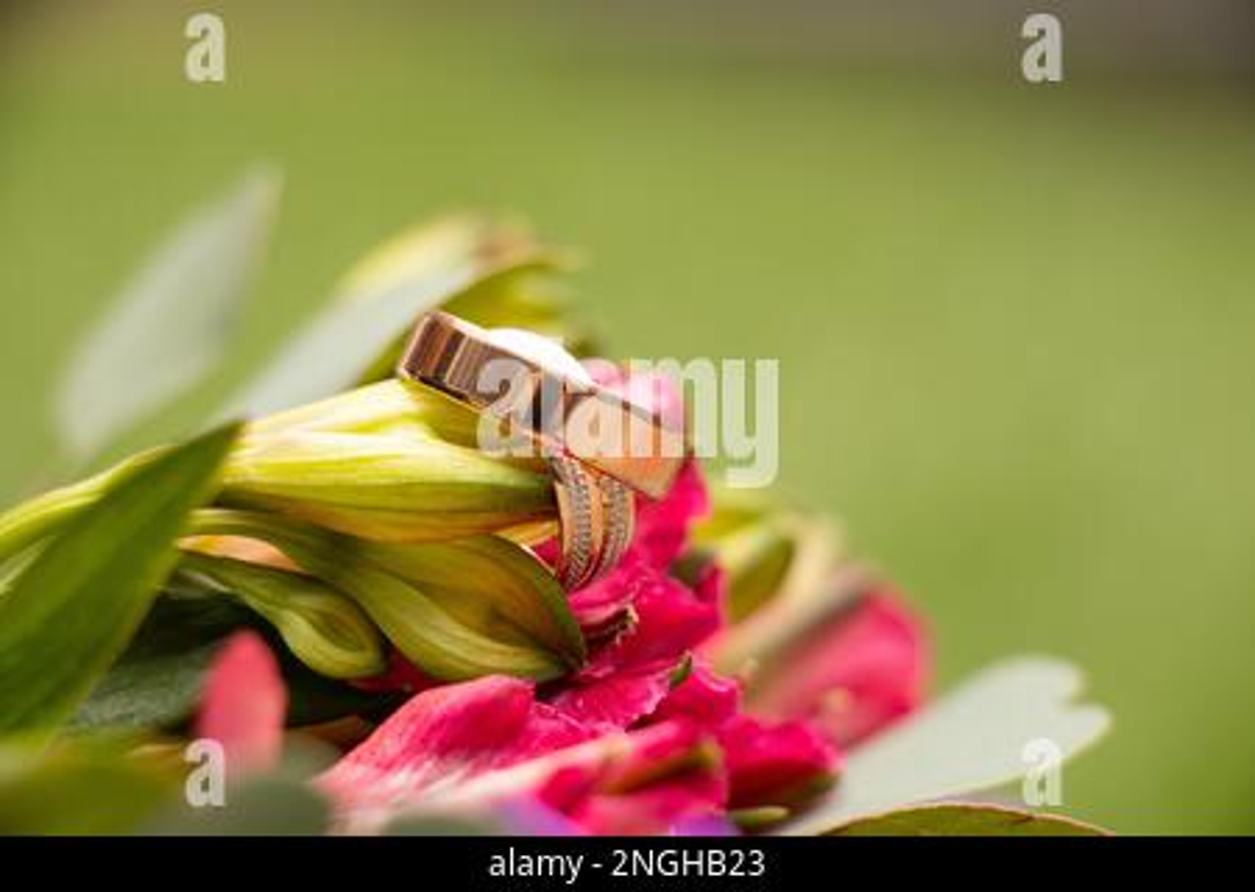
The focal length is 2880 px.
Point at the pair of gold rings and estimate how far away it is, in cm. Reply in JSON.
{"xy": [559, 430], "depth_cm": 20.9}
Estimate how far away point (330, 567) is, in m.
0.216
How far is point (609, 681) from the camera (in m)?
0.217
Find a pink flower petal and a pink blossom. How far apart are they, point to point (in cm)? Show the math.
Pink flower petal: at (450, 740), depth ≈ 20.4 cm
Pink blossom: at (852, 673), depth ≈ 29.5 cm
Difference across the image ≈ 3.6 cm
Depth difference = 29.5 - 20.4 = 9.1 cm
Straight-line distance = sqrt(difference across the image^2 + depth difference^2) = sqrt(3.6^2 + 9.1^2) = 9.8 cm
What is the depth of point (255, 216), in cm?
29.0
